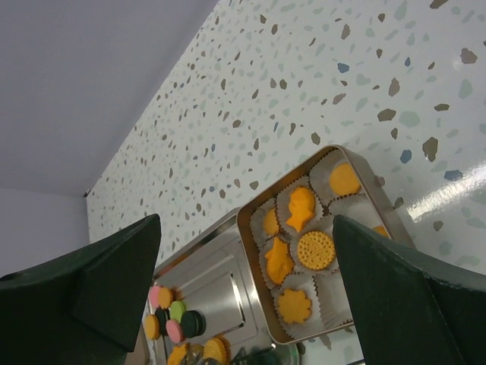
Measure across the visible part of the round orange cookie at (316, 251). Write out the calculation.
Real size ≈ 4.6 cm
Edges: (316, 231), (316, 269)
Size in pixels = 269 - 231 = 38 px
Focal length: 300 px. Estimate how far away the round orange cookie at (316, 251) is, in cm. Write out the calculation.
Depth = focal length · real size / size in pixels = 300 · 4.6 / 38 = 36.3 cm
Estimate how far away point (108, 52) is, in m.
0.692
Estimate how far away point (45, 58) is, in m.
0.656
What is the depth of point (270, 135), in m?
0.481
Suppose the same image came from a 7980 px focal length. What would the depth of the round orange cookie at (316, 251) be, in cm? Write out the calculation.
Depth = focal length · real size / size in pixels = 7980 · 4.6 / 38 = 966.0 cm
